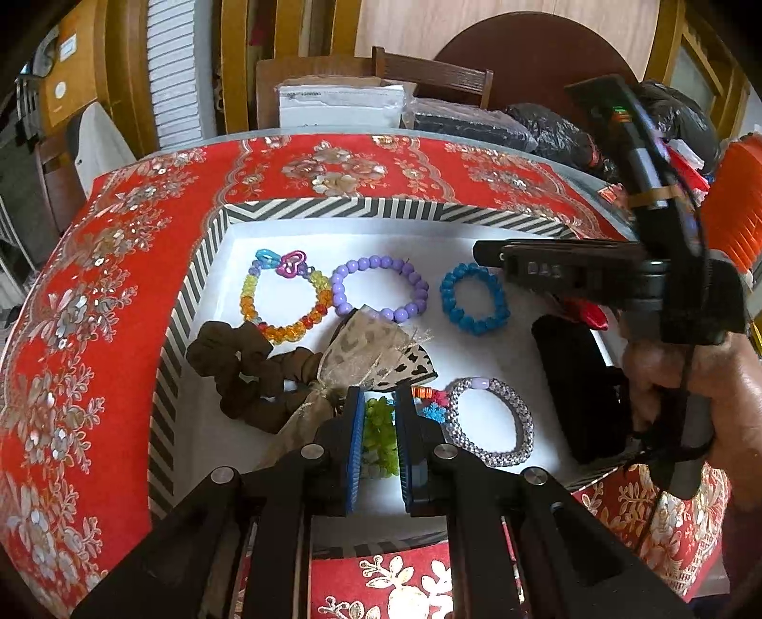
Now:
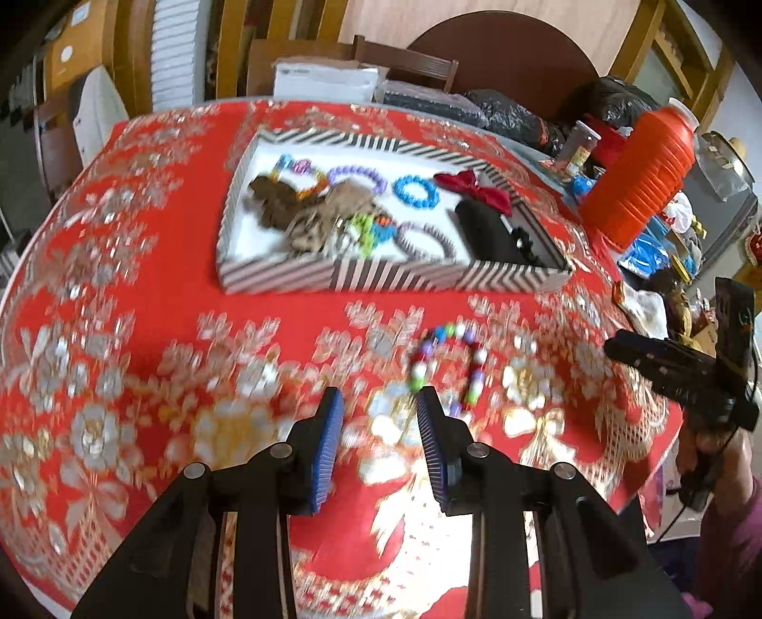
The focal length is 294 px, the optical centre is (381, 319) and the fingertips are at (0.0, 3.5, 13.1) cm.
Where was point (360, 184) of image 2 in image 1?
[383, 318]
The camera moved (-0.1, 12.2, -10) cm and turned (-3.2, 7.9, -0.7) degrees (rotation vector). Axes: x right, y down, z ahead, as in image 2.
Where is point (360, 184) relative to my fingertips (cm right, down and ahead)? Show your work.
Match in image 1: (383, 318)
Lens distortion: too large to triangulate
Depth ≈ 26.5 cm
Right of the camera ≈ -2.0 cm
Down from the camera ≈ -13.2 cm
From the fingertips = (right, down, depth) - fingertips = (-2.0, -13.2, 26.5) - (0.0, 3.5, 13.1) = (-2.0, -16.7, 13.4) cm
If I closed now, would that point be between the fingertips? no
